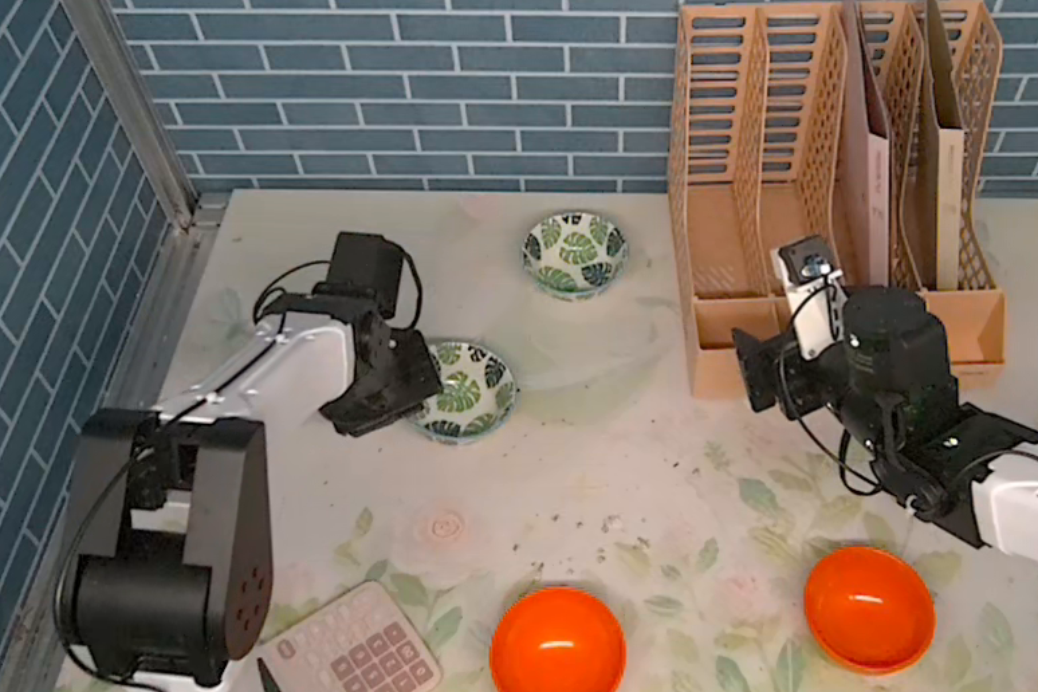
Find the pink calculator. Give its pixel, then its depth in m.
(338, 669), 0.847 m
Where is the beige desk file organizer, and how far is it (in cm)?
(798, 125), 116.7 cm
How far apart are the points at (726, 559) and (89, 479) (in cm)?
59.3
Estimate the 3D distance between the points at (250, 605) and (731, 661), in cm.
48.6
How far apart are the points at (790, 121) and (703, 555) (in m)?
0.529
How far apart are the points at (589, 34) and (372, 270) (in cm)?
43.6
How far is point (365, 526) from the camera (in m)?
0.953
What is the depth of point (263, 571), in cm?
54.4
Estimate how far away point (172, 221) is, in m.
1.264
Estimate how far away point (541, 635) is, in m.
0.844
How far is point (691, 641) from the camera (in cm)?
88.7
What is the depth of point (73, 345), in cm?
103.7
